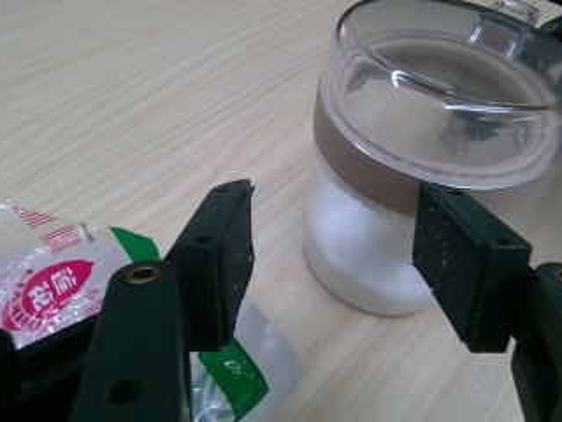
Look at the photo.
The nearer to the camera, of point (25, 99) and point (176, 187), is point (176, 187).
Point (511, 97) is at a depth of 12.2 centimetres.
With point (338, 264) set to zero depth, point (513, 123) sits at -6.0 centimetres.
